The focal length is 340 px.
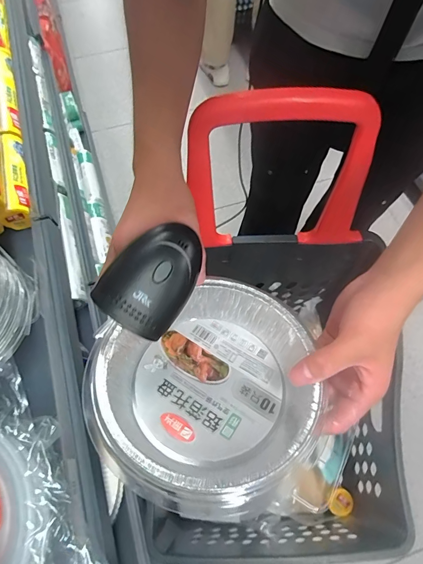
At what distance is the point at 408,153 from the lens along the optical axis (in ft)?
1.837

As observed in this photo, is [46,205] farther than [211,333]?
Yes

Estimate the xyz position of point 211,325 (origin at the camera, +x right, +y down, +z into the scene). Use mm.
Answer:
(0, 44, 341)

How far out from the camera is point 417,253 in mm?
288

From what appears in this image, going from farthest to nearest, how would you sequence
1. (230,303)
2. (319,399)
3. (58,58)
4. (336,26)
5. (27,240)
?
1. (58,58)
2. (27,240)
3. (336,26)
4. (230,303)
5. (319,399)

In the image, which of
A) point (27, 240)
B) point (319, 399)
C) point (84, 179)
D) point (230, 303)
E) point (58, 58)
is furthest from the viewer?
point (58, 58)

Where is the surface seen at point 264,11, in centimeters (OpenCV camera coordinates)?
(8.3, -42.4, 53.2)

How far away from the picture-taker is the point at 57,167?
856 millimetres

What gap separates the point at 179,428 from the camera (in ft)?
0.900

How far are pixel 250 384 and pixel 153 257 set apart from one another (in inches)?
5.62

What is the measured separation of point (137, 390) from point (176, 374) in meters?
0.037

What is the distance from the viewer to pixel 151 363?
310 mm

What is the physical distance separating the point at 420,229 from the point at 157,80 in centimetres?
29.1

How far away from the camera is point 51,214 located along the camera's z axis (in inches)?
22.95

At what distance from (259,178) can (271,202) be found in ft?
0.223

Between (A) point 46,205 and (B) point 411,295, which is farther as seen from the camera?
(A) point 46,205

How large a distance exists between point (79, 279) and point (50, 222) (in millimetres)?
200

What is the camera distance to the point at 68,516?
1.138 feet

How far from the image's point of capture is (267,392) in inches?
11.75

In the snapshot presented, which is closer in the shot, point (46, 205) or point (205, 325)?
point (205, 325)

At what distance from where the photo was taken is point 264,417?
0.284 metres

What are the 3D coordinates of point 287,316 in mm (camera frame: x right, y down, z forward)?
(69, 31, 307)

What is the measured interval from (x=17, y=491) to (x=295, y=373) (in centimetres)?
30.8
